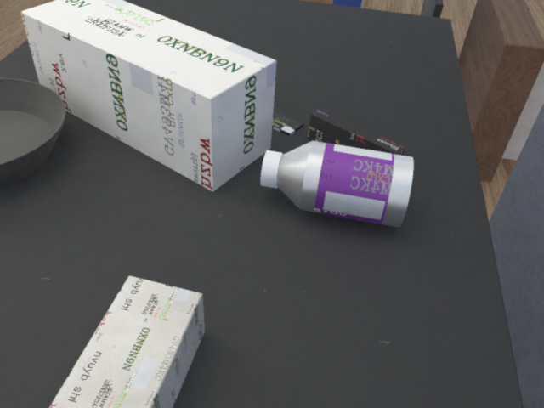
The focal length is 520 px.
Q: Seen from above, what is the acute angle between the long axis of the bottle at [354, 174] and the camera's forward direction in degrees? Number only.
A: 81
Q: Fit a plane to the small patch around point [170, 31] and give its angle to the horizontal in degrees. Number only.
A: 0
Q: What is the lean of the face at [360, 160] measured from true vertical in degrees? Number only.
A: 79
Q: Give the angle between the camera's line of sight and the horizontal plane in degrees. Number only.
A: 42
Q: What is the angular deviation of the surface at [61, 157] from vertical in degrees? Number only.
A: 90
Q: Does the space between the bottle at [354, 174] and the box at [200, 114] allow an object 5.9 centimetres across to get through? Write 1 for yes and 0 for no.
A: 0
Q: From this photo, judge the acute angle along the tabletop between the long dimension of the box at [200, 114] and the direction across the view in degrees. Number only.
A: 36
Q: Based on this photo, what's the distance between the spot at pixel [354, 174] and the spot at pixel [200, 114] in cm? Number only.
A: 12.9
